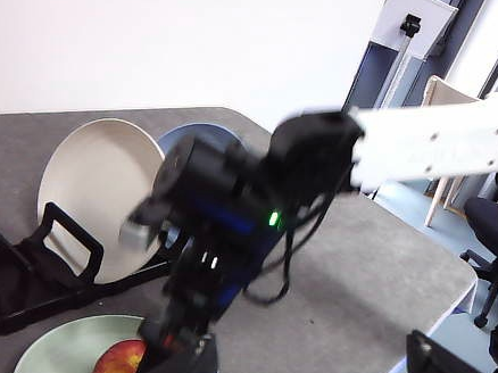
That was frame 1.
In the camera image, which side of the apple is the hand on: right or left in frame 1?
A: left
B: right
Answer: B: right
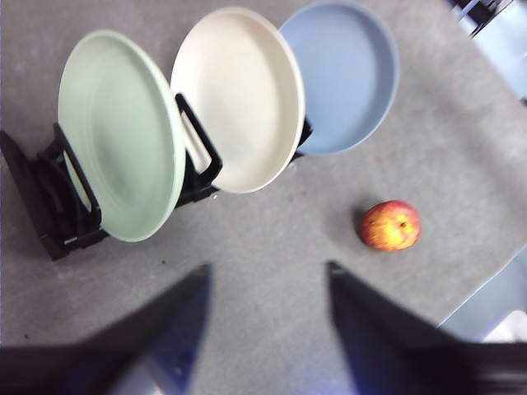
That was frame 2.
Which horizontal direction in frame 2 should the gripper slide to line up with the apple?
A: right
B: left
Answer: A: right
